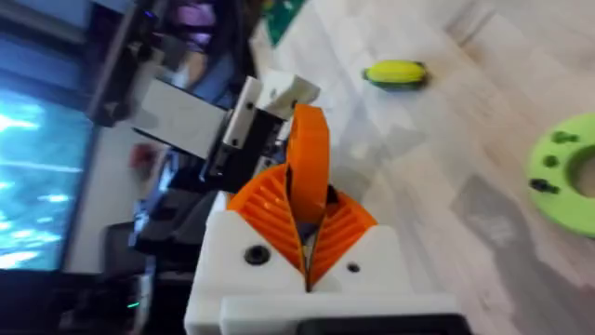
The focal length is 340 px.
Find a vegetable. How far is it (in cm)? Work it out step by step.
Pixel: (396, 73)
Opposite edges: (395, 60), (395, 90)
Span in pixels = 90 - 60 = 30 px
True span ≈ 3.7 cm
Distance from the camera = focal length · true span / span in pixels = 340 · 3.7 / 30 = 41.9 cm
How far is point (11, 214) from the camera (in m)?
2.384
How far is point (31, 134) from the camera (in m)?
2.745
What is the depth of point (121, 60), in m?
0.333
